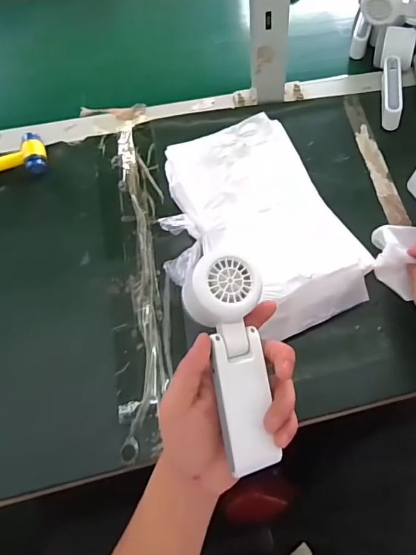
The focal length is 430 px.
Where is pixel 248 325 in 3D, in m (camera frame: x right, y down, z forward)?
(0.037, 0.037, 0.362)

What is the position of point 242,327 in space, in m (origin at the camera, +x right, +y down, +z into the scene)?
(0.031, 0.037, 0.351)

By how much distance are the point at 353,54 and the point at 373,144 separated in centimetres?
17.5

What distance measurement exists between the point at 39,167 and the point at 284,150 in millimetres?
309

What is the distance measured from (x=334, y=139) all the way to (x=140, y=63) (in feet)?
1.060

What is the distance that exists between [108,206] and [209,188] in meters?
0.151

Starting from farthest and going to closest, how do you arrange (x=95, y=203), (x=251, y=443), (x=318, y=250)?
(x=95, y=203), (x=318, y=250), (x=251, y=443)

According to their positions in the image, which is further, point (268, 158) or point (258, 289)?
point (268, 158)

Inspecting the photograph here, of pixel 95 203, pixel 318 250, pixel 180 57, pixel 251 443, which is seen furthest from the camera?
pixel 180 57

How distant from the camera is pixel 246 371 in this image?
13.57 inches

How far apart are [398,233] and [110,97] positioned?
1.481 feet

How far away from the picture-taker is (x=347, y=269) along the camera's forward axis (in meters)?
0.435

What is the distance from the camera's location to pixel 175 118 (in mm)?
572

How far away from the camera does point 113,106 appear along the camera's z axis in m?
0.631

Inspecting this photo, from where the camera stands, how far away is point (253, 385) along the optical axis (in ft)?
1.131

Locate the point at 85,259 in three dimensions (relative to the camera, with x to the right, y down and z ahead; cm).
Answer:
(-13.9, -2.7, 53.8)

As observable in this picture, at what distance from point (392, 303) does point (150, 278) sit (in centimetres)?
28.2

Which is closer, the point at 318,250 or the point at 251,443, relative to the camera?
the point at 251,443

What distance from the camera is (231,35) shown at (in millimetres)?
646

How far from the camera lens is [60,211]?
55.9cm

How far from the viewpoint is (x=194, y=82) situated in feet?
2.104

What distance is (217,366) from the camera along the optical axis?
0.341 metres

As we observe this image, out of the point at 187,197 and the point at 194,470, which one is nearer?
the point at 194,470
